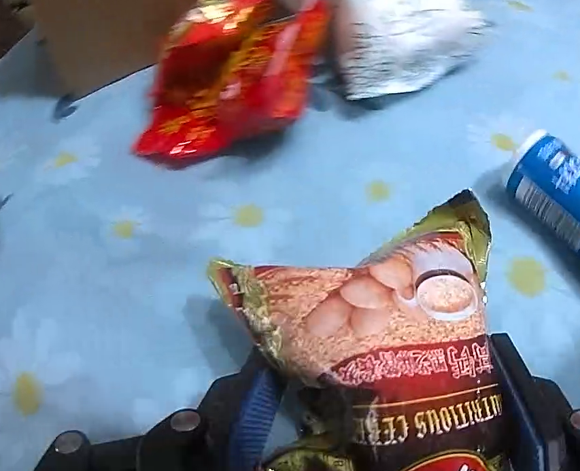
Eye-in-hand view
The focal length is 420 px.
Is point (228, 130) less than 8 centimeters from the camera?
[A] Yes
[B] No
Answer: B
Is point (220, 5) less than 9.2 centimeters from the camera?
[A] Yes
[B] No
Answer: B
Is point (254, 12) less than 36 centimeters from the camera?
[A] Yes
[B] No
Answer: A
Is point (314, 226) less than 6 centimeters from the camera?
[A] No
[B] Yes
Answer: A
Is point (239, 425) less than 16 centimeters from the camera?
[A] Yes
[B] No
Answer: A
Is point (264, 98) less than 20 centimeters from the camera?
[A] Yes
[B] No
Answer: A
